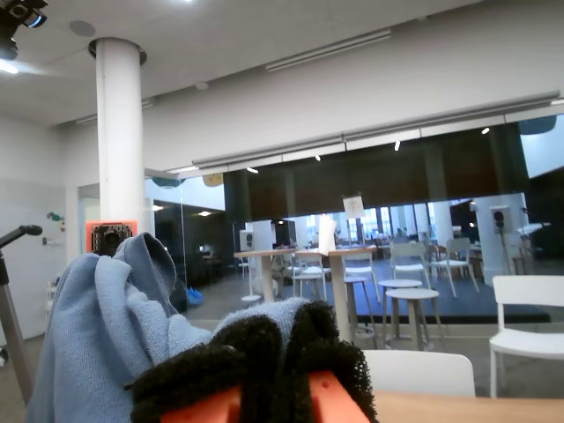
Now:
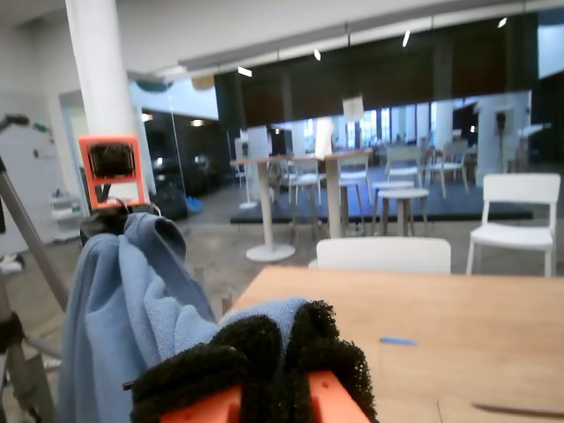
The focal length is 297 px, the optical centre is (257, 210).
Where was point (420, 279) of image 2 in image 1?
[444, 404]
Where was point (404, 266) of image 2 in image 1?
[425, 385]
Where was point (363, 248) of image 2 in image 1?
[377, 362]
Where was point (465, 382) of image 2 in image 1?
out of view
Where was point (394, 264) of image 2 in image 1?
[413, 383]
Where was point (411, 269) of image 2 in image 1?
[433, 389]
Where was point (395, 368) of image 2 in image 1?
out of view
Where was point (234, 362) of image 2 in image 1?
on the gripper
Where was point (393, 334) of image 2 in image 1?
out of view
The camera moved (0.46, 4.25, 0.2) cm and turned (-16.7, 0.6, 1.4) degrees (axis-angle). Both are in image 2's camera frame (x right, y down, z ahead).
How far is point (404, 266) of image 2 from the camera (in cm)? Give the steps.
In image 1: (425, 385)
Lens distortion: small
Without the rotation = (425, 385) rotated by (16.7, -0.6, -1.4) degrees = (405, 279)
Disparity in y = 279 − 266 = 13 px
Pixels from centre = 279 − 210 = 69 px
Depth = (focal length × move down − pixels from centre × move ahead) / disparity = (297 × 4.25 − 69 × 0.2) / 13 = (1262.25 − 13.8) / 13 = 1248.45 / 13 = 96.0 cm
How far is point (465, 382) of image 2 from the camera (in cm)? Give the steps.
In image 1: out of view, so can't triangulate
Depth by eye ≈ 48.0 cm
